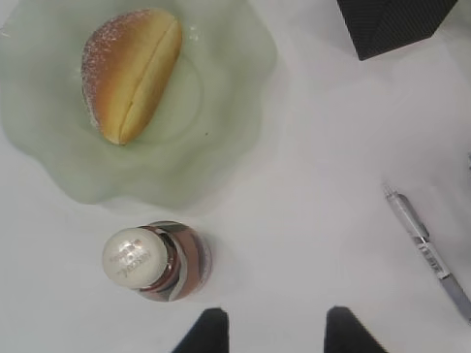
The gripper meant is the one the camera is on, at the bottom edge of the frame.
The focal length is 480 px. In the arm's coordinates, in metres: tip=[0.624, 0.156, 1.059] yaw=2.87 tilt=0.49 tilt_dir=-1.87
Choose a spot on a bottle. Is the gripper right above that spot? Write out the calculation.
Bottle: pixel (160, 259)
Spot straight below the gripper: (265, 293)
Gap right in the picture ≈ -0.058 m
Gap up in the picture ≈ 0.024 m
Picture right, in the arm's axes = (cos(yaw), sin(yaw)) = (cos(2.87), sin(2.87)) = (-0.963, 0.268)
Picture up, in the arm's axes = (-sin(yaw), cos(yaw)) = (-0.268, -0.963)
Move = gap right * picture right + gap up * picture up = -0.058 * (-0.963, 0.268) + 0.024 * (-0.268, -0.963) = (0.049, -0.039) m
Target = tip + move = (0.624, 0.156) + (0.049, -0.039) = (0.673, 0.117) m
Length of the move = sqrt(0.049^2 + (-0.039)^2) = 0.063 m
Lined up (within 0.02 m)? 0.063 >= 0.02, so no
